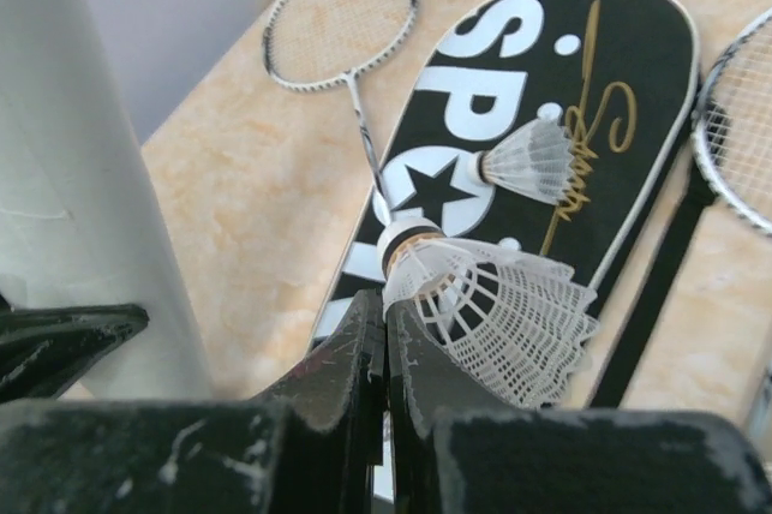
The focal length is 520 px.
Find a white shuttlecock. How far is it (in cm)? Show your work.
Pixel: (527, 165)
Edge pixels: (515, 191), (537, 119)
Size in pixels = sqrt((537 - 515)^2 + (191 - 119)^2) = 75 px
Actual size: about 5.4 cm
Distance from the camera = focal length * actual size / size in pixels = 520 * 5.4 / 75 = 37.4 cm
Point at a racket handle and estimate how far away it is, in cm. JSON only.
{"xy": [760, 412], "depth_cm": 29.4}
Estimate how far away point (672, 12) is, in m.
0.432
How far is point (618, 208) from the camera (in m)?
0.371
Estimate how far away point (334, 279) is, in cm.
42.8
